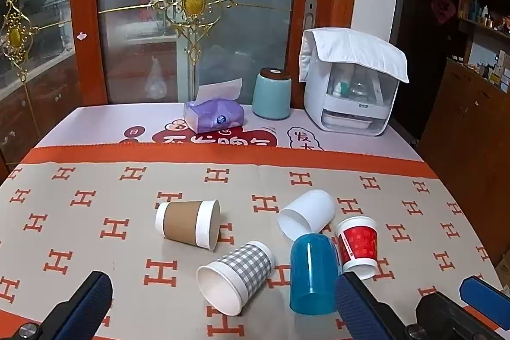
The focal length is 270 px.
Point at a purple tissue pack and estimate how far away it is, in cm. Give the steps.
Pixel: (215, 113)
Edges: (184, 118), (244, 111)
Size in the image = √((244 − 184)² + (118 − 111)²) = 60 px
Actual size ≈ 15.8 cm
Distance from the camera = focal length × actual size ÷ size in the image = 270 × 15.8 ÷ 60 = 71.1 cm
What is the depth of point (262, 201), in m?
0.483
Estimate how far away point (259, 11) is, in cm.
65.2
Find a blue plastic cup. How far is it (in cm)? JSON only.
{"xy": [313, 254], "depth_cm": 33.3}
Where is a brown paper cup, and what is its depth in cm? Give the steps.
Pixel: (191, 223)
Edges: (187, 201), (187, 243)
Size in the image = 243 − 201 = 42 px
Actual size ≈ 6.1 cm
Distance from the camera = focal length × actual size ÷ size in the image = 270 × 6.1 ÷ 42 = 39.2 cm
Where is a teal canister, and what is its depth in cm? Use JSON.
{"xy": [273, 84], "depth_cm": 67.1}
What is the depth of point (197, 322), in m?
0.312
